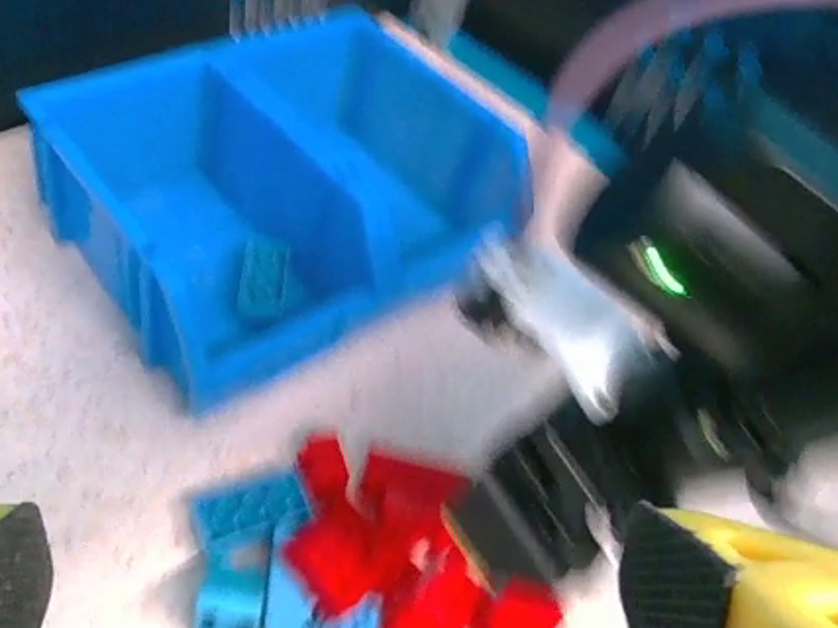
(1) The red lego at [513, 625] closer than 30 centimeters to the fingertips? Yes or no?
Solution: No
